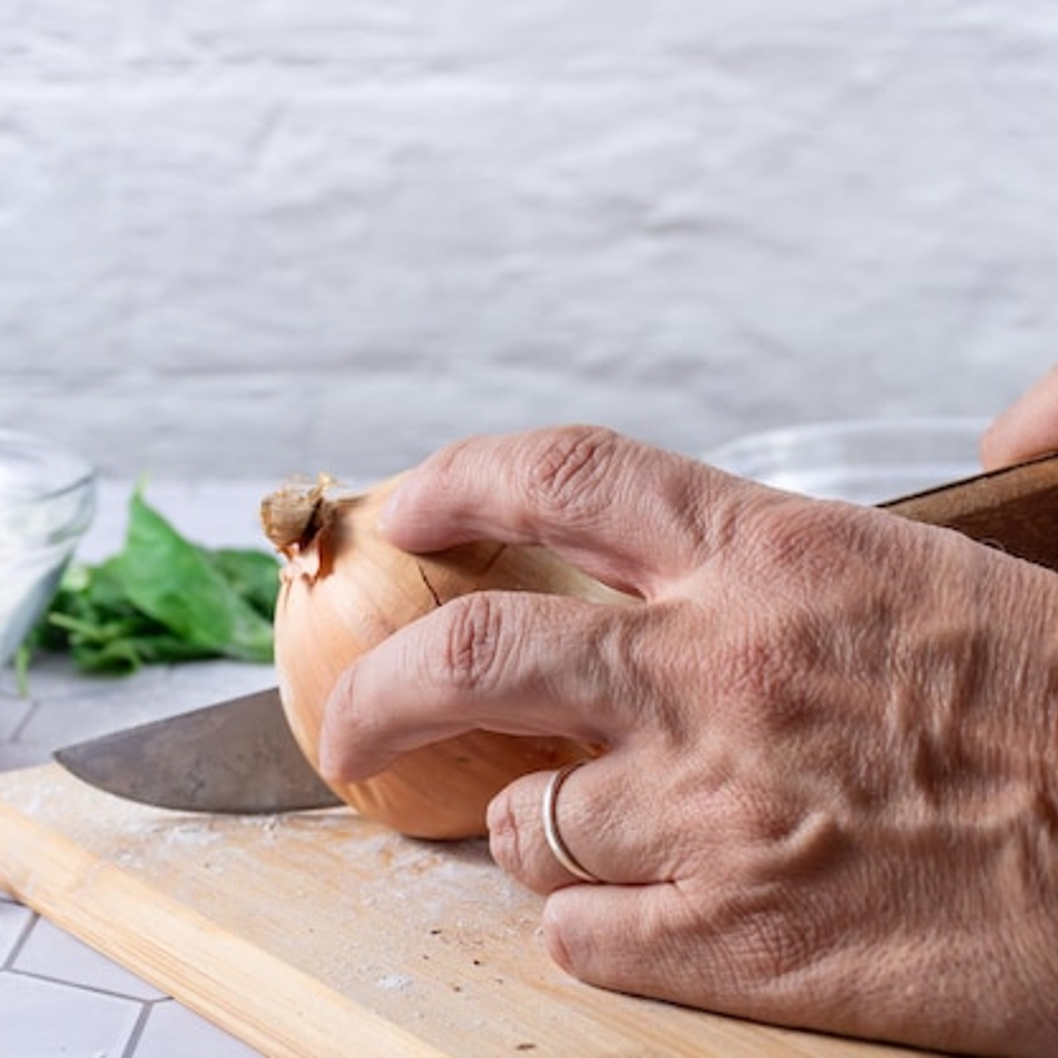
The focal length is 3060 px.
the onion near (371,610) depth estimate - 620 mm
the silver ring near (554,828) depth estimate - 579 mm
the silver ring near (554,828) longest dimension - 21 mm
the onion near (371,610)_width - 79 mm
